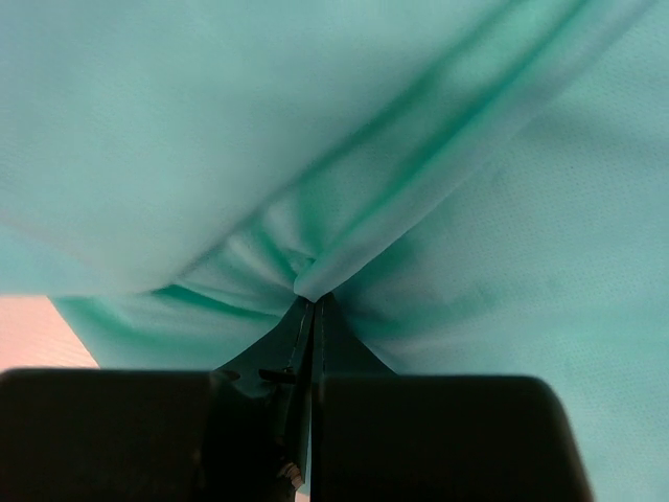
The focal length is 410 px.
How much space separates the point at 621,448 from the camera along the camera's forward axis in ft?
0.466

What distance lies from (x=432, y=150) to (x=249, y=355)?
7.2 cm

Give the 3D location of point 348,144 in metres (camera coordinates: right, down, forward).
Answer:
(0.004, -0.032, 0.116)

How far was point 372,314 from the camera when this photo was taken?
0.138 meters

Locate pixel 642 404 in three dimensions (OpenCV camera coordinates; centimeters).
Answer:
(10.2, 4.9, 13.4)

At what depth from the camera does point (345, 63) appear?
104 millimetres

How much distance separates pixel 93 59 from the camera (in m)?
0.114

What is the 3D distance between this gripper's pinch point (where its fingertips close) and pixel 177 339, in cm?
5.6

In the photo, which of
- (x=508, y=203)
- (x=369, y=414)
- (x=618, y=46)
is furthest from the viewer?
(x=508, y=203)

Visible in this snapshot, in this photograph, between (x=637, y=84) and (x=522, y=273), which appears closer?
(x=637, y=84)

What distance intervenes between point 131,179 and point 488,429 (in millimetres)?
129

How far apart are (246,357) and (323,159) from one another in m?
0.061

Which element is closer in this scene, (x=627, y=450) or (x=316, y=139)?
(x=316, y=139)

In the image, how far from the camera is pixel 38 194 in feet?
0.440

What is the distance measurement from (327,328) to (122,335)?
0.323 ft

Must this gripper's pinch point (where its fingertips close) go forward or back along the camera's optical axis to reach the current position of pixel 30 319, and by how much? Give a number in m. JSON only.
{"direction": "forward", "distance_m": 0.023}

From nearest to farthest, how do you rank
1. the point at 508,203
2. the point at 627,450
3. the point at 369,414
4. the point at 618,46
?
the point at 369,414 < the point at 618,46 < the point at 508,203 < the point at 627,450

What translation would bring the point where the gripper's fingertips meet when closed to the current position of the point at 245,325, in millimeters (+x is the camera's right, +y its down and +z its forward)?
(-26, 8, -2)

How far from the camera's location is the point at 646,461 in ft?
0.466

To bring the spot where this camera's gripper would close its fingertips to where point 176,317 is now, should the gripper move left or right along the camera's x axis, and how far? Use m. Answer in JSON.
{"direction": "left", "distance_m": 0.052}

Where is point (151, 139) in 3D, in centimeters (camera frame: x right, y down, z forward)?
(-5.5, -3.5, 12.2)

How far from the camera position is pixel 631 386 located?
13.2 cm

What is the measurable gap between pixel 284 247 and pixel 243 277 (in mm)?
19

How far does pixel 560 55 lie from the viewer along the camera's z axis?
0.309 ft

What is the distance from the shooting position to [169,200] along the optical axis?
129 mm

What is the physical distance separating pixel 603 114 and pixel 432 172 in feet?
0.144

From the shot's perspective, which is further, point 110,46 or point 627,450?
point 627,450
